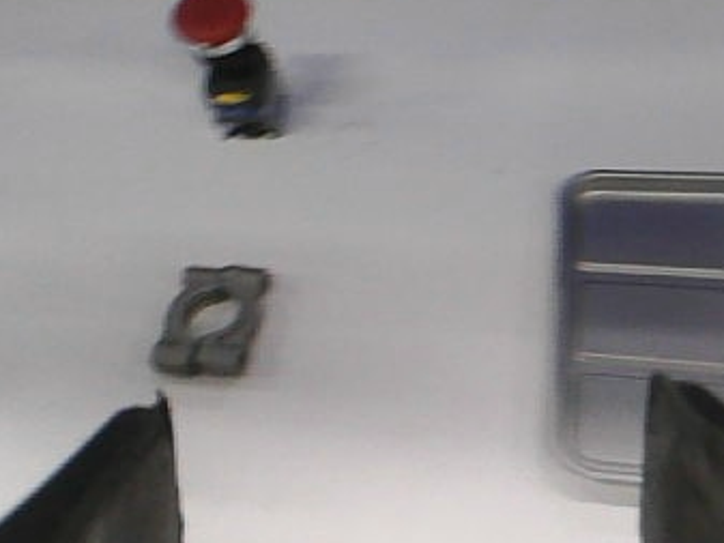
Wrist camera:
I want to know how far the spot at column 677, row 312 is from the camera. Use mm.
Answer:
431
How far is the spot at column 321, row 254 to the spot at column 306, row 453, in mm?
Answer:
97
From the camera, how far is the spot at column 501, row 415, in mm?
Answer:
424
